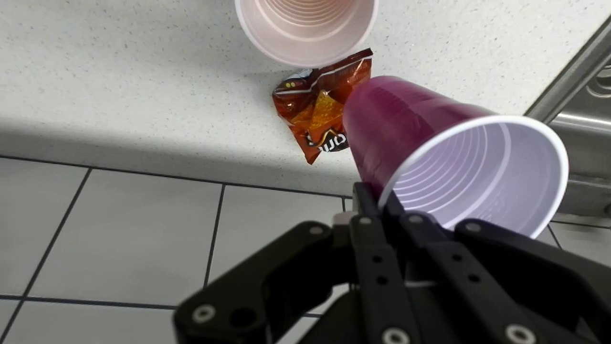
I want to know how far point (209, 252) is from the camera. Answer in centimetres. Around 48.5 cm.
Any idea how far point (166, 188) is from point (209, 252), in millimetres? Estimated: 134 mm.
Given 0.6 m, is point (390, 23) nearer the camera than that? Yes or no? Yes
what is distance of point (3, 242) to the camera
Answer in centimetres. I'd say 44.8 cm.
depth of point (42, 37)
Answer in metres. About 0.384 m from the camera.
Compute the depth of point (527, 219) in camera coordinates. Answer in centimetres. Depth: 17.6 cm.
